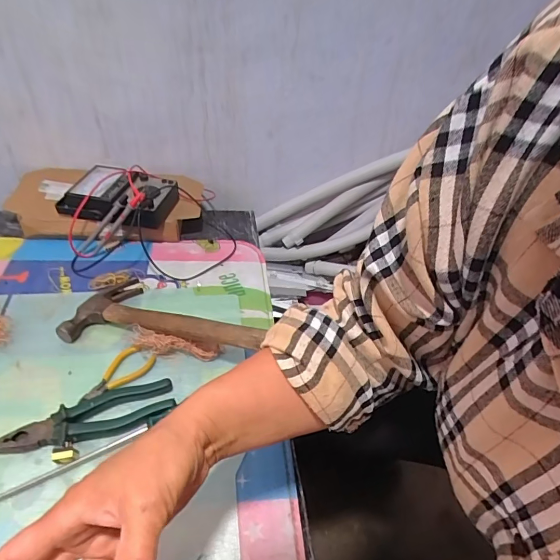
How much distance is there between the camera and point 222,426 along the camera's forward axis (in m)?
0.301

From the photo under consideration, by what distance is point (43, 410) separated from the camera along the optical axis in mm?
499

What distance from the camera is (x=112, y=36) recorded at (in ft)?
1.872

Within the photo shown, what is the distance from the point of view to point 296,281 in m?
0.938

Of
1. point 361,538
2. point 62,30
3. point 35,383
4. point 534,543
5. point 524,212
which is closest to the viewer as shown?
point 524,212

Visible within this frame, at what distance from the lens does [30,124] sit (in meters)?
0.739

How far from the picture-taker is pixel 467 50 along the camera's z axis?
2.725 feet

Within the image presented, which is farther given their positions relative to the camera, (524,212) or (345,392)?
(345,392)

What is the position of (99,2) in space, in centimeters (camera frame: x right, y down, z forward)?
(-22.7, -35.0, 52.1)

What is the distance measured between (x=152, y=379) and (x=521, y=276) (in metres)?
0.456

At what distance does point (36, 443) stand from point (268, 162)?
0.682 meters

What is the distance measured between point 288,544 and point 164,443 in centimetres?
24.1

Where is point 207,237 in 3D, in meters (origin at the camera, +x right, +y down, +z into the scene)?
(-0.137, -0.081, 0.784)

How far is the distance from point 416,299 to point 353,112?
73.0cm

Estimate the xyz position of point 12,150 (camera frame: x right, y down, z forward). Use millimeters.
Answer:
(-494, -238, 763)

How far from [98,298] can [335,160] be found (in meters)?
0.642

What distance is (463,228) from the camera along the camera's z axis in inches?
9.63

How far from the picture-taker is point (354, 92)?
878 mm

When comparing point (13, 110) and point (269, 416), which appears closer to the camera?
point (269, 416)

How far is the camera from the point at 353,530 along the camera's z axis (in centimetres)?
69.3

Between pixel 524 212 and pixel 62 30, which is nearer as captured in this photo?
pixel 524 212

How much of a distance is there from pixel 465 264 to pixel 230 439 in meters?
0.204

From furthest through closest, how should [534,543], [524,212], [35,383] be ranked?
[35,383], [534,543], [524,212]
